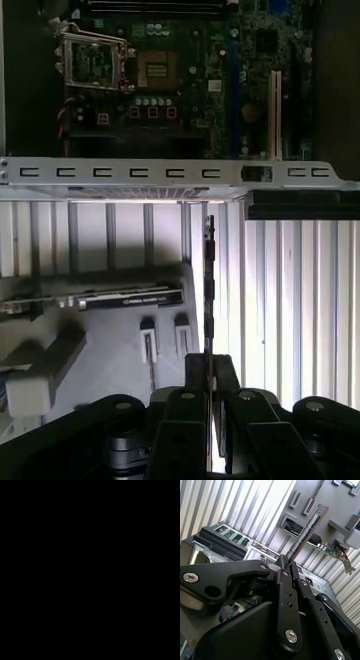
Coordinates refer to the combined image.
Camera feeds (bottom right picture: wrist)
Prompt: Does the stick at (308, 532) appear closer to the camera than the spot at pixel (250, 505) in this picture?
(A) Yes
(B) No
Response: (A) Yes

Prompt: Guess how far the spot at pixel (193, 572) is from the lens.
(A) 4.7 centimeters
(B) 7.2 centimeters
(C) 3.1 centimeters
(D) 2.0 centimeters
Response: (B) 7.2 centimeters

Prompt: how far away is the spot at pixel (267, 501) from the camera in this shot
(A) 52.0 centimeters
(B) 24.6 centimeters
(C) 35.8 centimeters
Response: (C) 35.8 centimeters

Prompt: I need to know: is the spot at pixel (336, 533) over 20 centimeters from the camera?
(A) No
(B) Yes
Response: (B) Yes

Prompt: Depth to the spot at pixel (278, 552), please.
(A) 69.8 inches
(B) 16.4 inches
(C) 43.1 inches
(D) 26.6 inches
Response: (B) 16.4 inches

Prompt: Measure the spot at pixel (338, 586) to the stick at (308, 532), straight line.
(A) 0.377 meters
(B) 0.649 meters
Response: (A) 0.377 meters

